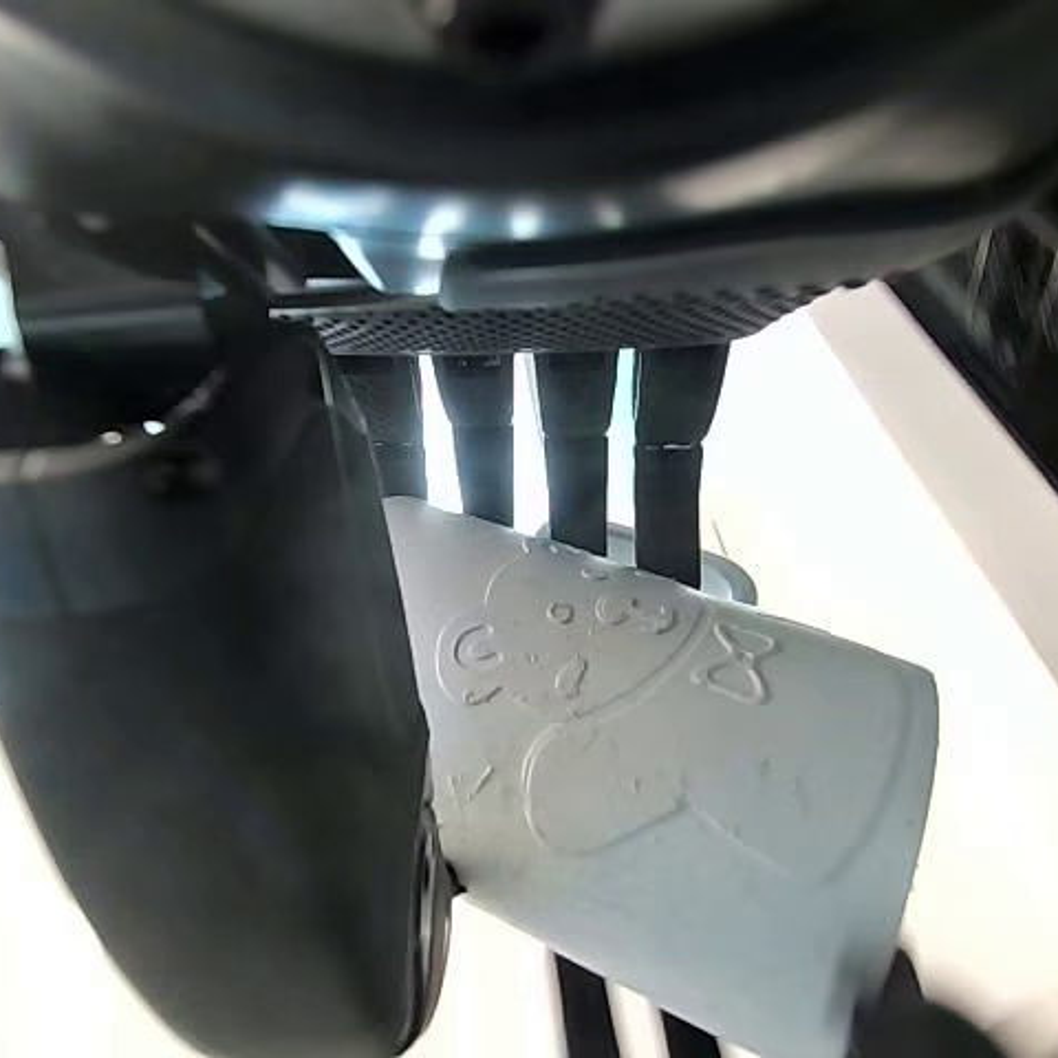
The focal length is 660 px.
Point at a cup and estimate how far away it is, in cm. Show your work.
Location: (691, 794)
Edge pixels: (564, 954), (689, 589)
Span in the image = √((689 − 564)² + (954 − 589)²) = 386 px
True span ≈ 5.2 cm
Distance from the camera = focal length × true span / span in the image = 660 × 5.2 / 386 = 8.9 cm
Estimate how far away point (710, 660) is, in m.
0.094
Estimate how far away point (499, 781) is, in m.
0.090
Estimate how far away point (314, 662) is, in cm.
5.5
